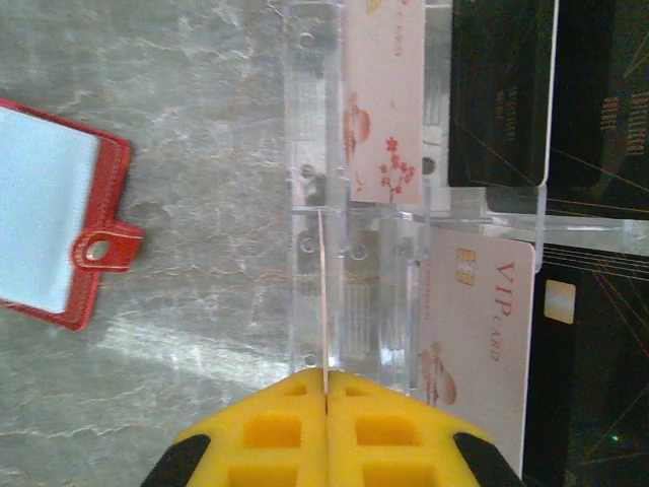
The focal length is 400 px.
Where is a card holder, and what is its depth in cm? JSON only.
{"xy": [46, 217], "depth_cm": 19.8}
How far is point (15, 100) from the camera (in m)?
0.20
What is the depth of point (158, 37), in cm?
19.2
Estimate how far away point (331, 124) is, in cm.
19.4
